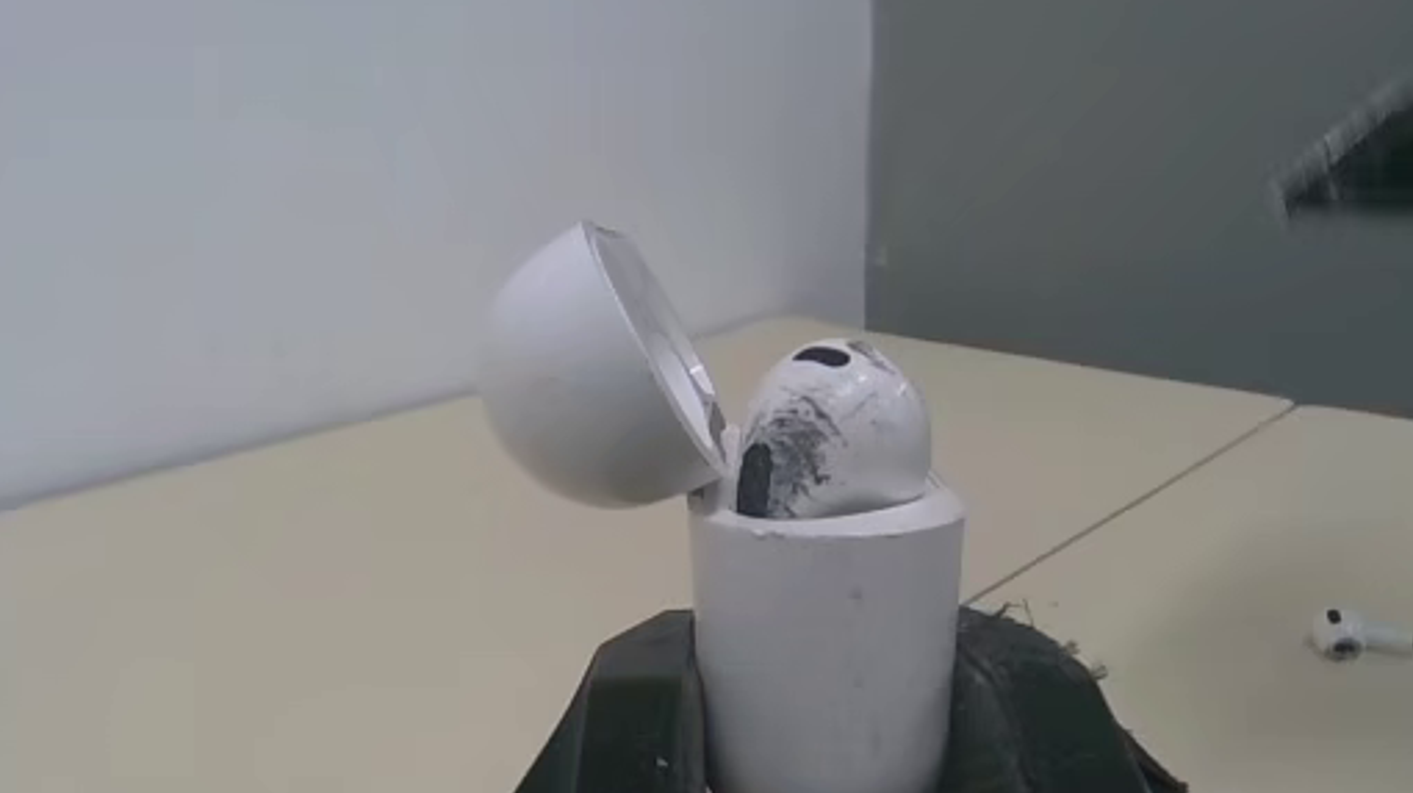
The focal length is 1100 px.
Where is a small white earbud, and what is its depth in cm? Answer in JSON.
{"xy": [1345, 636], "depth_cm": 32.7}
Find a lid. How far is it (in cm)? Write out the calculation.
Pixel: (599, 400)
Endpoints: (529, 259), (649, 500)
Size in the image = √((649 − 529)² + (500 − 259)²) = 269 px
Physical size ≈ 1.9 cm
Distance from the camera = focal length × physical size ÷ size in the image = 1100 × 1.9 ÷ 269 = 7.8 cm
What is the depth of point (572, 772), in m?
0.07
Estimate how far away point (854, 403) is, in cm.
7.6
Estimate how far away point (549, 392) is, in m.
0.07
